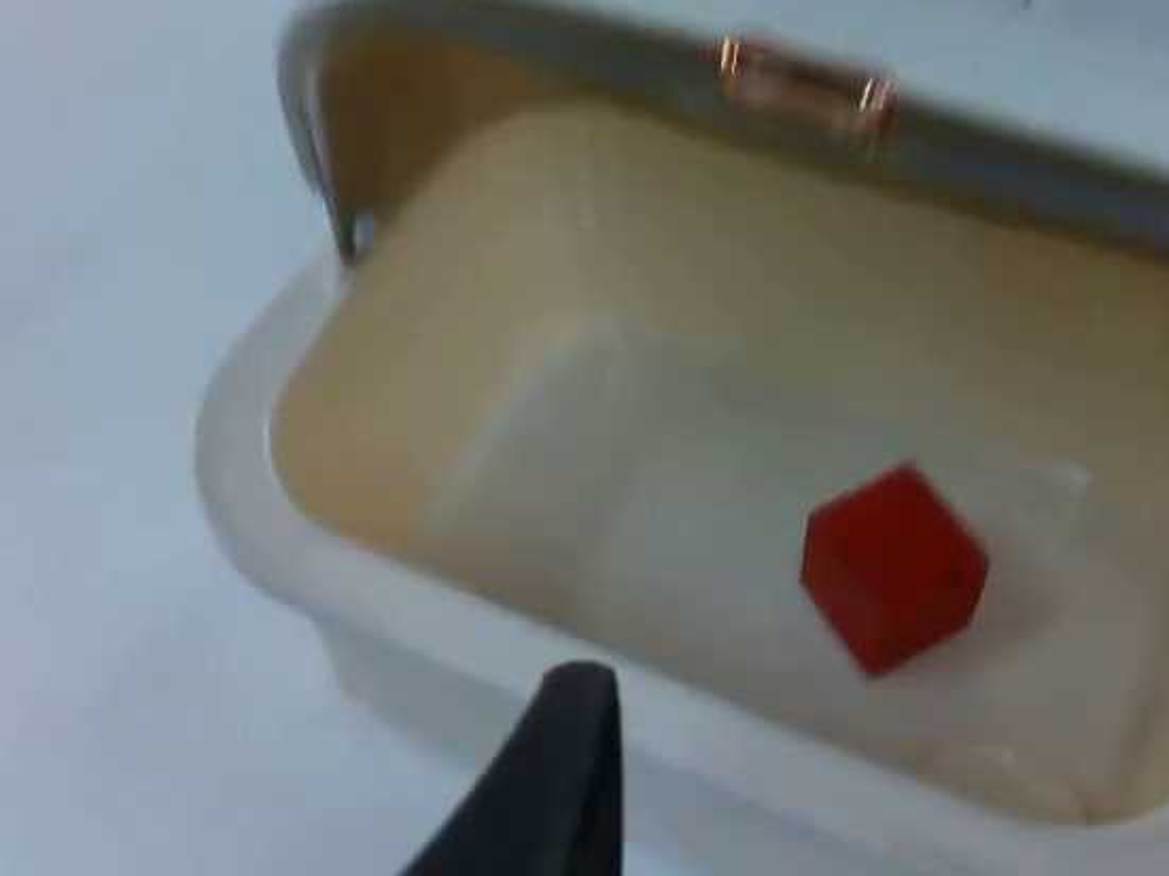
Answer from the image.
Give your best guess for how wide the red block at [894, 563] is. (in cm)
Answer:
I'd say 6.8 cm.
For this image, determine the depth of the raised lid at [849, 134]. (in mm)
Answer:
It's about 317 mm away.
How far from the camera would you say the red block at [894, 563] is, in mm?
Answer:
Somewhere near 471 mm.
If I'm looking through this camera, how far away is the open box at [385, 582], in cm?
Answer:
About 38.3 cm.
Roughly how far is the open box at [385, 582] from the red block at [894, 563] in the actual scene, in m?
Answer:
roughly 0.187 m
